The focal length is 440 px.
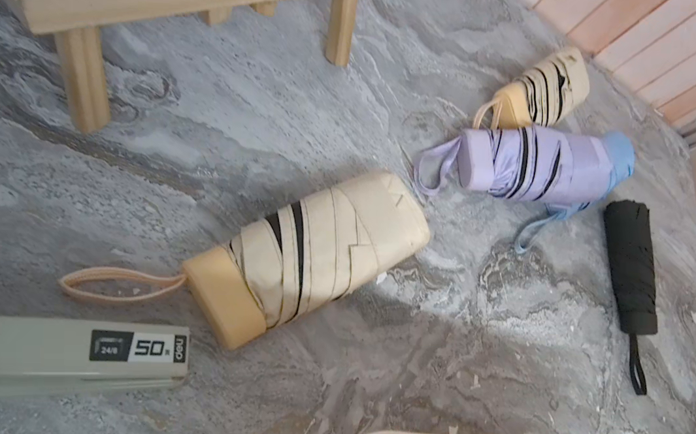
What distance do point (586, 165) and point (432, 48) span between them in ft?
0.587

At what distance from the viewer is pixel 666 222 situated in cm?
57.8

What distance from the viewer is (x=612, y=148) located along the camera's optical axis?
1.533ft

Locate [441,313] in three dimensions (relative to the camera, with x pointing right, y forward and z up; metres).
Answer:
(0.077, 0.346, -0.074)

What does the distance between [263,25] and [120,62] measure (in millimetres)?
101

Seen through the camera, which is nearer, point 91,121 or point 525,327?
point 91,121

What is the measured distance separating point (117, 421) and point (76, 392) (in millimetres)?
23

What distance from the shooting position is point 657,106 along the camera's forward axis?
0.691 metres

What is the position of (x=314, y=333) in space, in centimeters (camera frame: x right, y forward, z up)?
(-2.1, 29.6, -7.4)

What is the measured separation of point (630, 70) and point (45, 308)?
2.447 feet

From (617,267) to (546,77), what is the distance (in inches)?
8.58

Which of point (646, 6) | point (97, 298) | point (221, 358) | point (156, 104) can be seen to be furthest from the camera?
point (646, 6)

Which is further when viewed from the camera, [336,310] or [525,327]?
[525,327]

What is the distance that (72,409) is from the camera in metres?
0.232

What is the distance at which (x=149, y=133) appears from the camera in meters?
0.294

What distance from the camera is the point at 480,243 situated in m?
0.388

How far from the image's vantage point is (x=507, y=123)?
0.431m

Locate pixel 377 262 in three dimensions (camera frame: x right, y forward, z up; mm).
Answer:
(21, 291, -29)

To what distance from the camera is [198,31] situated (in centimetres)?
32.9

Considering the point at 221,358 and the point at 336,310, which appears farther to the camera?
the point at 336,310

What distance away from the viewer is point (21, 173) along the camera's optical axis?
0.259 metres

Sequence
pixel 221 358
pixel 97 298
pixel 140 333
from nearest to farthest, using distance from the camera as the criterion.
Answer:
pixel 140 333 < pixel 97 298 < pixel 221 358

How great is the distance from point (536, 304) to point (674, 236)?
35.6 centimetres
